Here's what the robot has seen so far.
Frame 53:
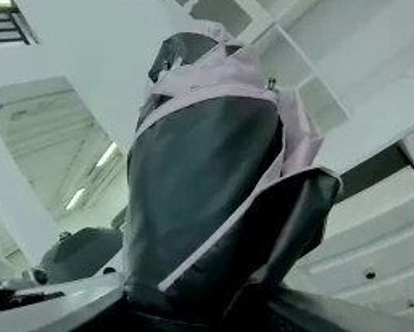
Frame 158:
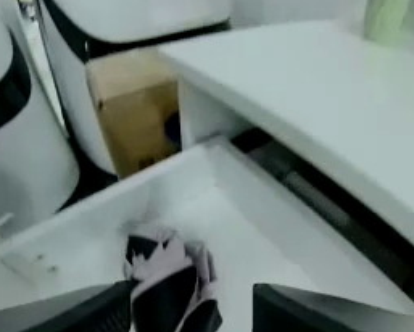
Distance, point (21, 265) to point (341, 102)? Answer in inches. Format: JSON {"value_in": 14.4}
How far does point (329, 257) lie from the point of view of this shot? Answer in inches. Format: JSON {"value_in": 9.2}
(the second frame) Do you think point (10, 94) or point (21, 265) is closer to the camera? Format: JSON {"value": "point (21, 265)"}
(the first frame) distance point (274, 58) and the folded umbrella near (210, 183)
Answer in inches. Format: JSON {"value_in": 51.1}
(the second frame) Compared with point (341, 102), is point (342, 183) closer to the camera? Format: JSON {"value": true}
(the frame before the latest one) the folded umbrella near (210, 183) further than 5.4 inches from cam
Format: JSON {"value": false}
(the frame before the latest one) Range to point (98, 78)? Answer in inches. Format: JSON {"value_in": 71.6}
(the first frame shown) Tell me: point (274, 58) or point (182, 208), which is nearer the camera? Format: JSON {"value": "point (182, 208)"}
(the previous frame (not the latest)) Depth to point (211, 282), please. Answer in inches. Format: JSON {"value_in": 3.2}
